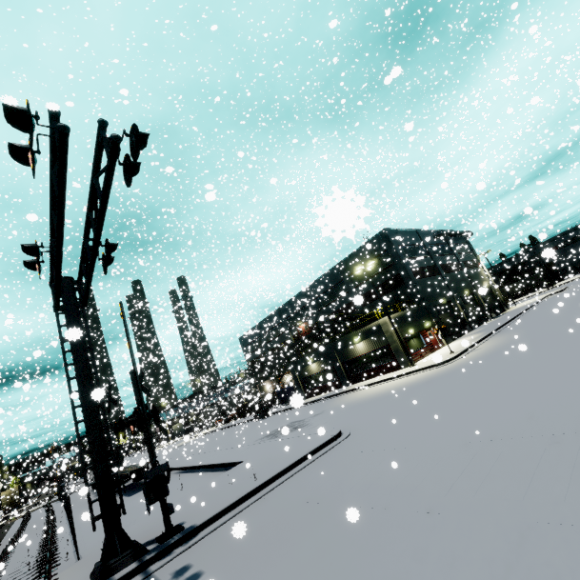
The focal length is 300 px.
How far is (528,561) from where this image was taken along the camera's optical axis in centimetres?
383

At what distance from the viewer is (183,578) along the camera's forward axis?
713 centimetres

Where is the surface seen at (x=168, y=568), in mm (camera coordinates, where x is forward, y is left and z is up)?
(8011, 3126, -7166)

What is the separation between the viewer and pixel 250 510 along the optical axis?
31.5ft

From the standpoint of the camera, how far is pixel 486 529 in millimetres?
4659

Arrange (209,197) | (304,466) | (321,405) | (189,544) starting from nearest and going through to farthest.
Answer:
(209,197) → (189,544) → (304,466) → (321,405)

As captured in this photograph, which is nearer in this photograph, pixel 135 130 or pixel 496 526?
pixel 496 526

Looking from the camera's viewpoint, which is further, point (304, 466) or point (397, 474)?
point (304, 466)

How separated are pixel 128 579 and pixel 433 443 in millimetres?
8895

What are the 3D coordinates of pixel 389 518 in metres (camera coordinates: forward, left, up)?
(6.02, -1.96, -4.50)

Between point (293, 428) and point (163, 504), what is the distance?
13410 mm

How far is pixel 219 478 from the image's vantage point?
47.5 feet

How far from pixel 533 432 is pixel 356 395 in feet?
61.6

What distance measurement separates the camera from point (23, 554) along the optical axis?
16176 millimetres

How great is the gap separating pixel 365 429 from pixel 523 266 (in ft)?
280

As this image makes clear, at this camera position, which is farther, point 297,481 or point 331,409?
point 331,409

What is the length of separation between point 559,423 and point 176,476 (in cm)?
2497

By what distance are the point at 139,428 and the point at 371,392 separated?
17.6 metres

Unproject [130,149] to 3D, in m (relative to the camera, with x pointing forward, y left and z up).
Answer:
(6.34, 3.29, 2.92)

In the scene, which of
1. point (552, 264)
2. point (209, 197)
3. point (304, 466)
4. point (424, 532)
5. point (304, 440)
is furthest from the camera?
point (552, 264)

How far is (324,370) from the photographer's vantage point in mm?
35906

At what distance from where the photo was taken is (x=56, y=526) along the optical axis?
20810mm

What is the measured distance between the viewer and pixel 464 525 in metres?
4.94
